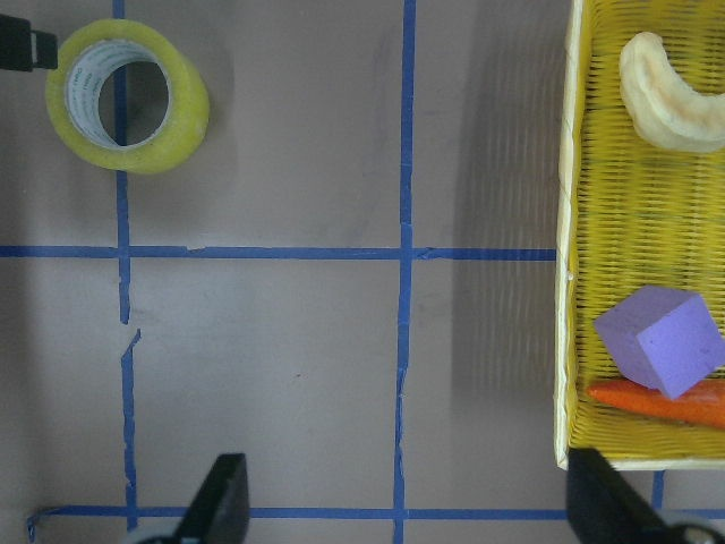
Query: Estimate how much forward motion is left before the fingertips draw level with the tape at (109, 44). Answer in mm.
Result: 260 mm from the fingertips.
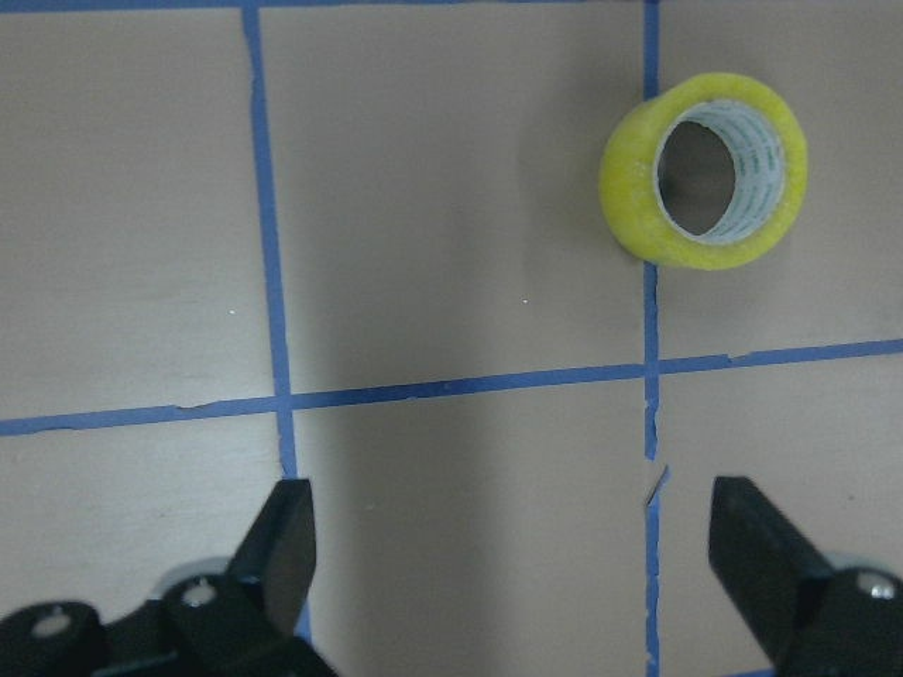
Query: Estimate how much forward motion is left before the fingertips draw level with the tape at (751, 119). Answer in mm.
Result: 251 mm from the fingertips.
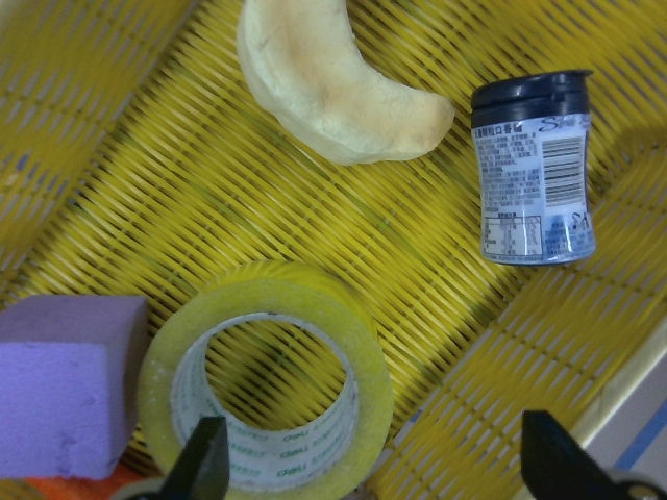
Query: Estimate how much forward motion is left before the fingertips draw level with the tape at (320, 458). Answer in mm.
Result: 66 mm from the fingertips.
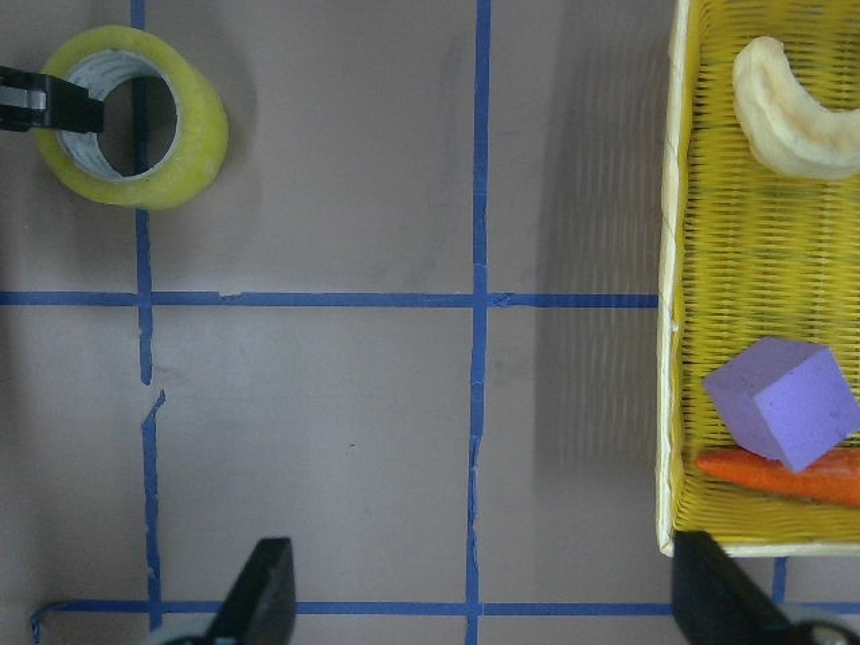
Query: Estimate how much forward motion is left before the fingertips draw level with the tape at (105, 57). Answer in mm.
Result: 256 mm from the fingertips.
